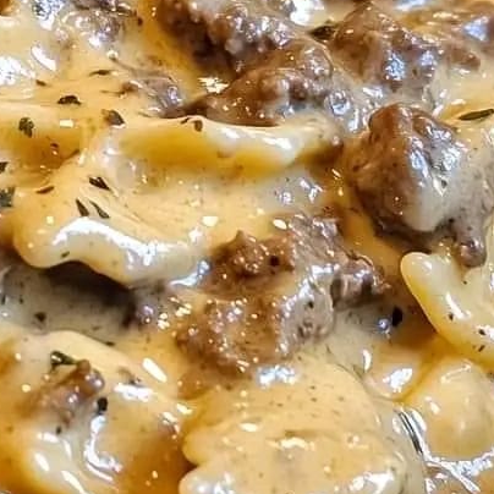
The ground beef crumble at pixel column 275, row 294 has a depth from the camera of 280 millimeters.
